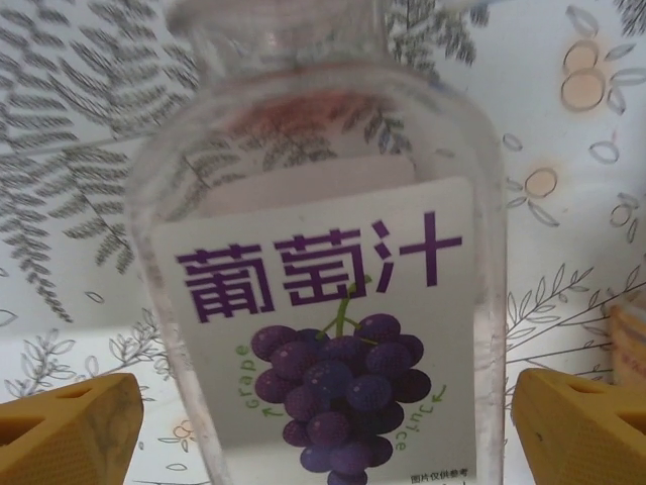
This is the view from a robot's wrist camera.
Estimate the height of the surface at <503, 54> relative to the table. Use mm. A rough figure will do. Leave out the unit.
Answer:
0
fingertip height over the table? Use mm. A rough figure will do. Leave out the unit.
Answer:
27
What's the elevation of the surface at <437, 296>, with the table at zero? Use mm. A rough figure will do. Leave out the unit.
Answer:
42
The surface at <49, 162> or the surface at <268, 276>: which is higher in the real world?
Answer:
surface at <268, 276>
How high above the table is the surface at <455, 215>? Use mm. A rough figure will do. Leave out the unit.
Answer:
42
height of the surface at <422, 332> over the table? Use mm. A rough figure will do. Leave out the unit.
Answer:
41
